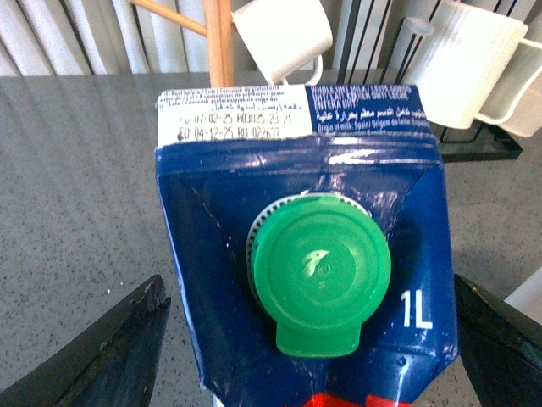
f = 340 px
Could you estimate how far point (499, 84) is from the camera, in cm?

That's 33.6cm.

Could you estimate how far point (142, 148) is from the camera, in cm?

That's 39.8cm.

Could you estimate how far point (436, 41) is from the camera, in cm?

That's 31.4cm.

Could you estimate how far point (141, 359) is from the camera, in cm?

That's 8.4cm.

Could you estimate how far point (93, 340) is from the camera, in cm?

That's 7.1cm.

